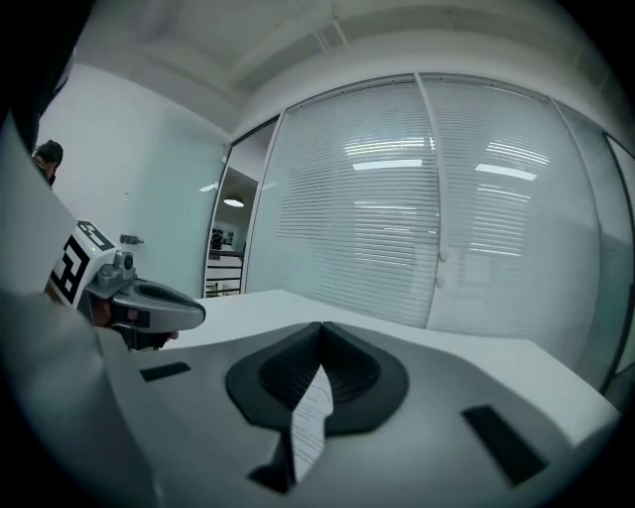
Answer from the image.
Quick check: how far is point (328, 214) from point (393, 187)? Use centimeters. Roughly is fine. 31 cm.
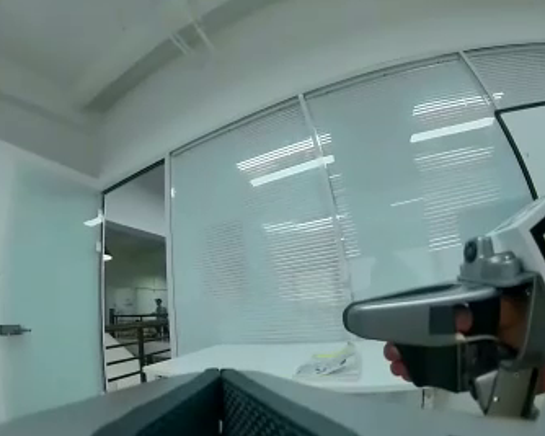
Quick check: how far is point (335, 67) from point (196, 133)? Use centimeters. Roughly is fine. 101 cm.
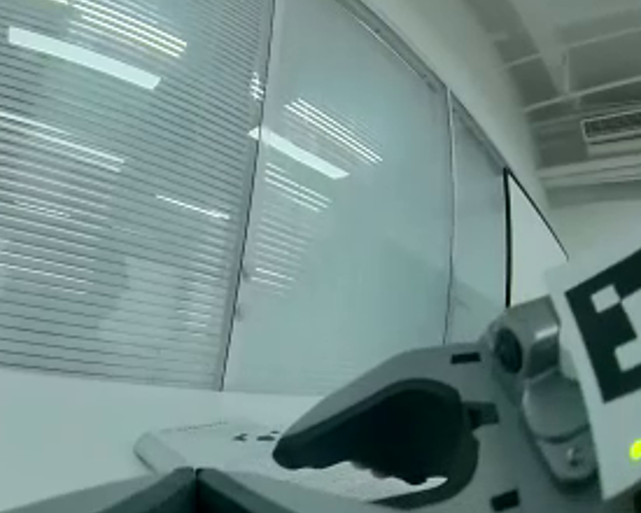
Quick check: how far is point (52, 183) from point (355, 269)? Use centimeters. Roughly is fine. 84 cm.
